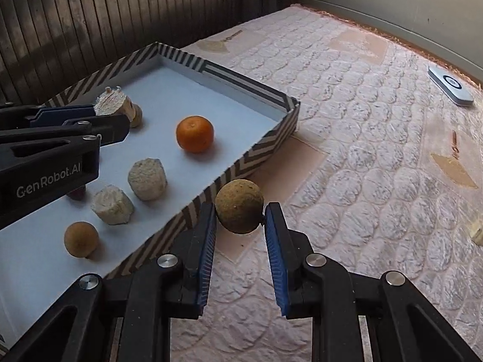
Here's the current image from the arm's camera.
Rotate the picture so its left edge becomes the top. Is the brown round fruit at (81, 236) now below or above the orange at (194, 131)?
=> above
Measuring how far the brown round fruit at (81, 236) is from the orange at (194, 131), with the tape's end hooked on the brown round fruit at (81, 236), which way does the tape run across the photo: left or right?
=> right
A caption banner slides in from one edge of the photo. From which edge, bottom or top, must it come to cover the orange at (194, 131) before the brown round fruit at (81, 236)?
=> top
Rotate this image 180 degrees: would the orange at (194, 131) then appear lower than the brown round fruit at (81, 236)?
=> yes
